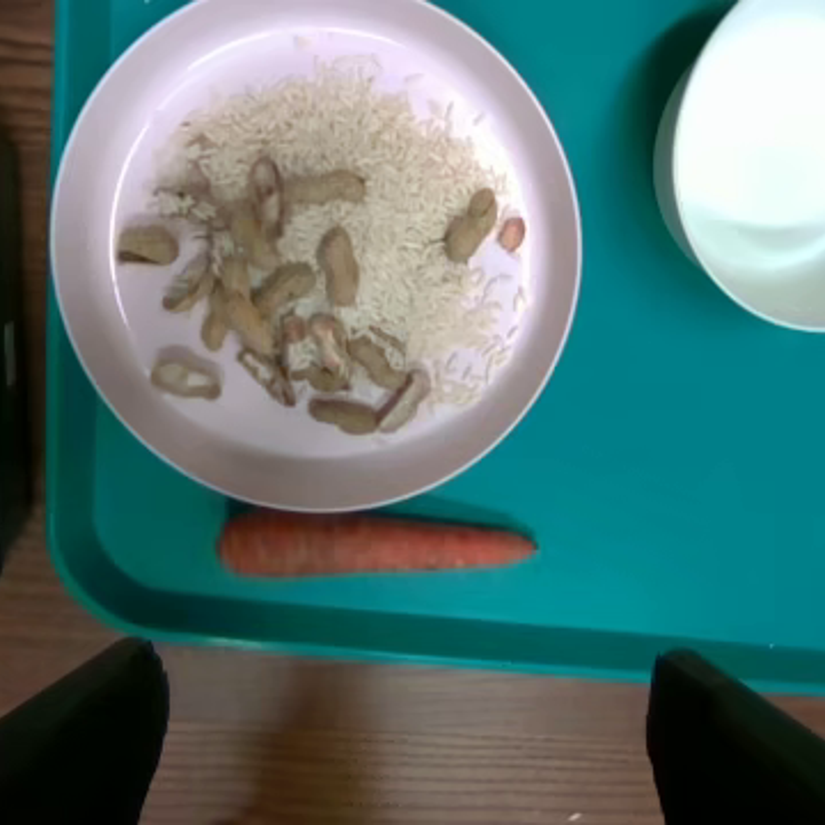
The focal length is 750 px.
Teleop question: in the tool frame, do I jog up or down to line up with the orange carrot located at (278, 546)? down
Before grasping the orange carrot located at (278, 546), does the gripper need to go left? Yep.
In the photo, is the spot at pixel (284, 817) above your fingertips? Nope.
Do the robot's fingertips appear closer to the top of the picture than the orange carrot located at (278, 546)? Nope.
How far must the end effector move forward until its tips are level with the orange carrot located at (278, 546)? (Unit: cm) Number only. 16.3
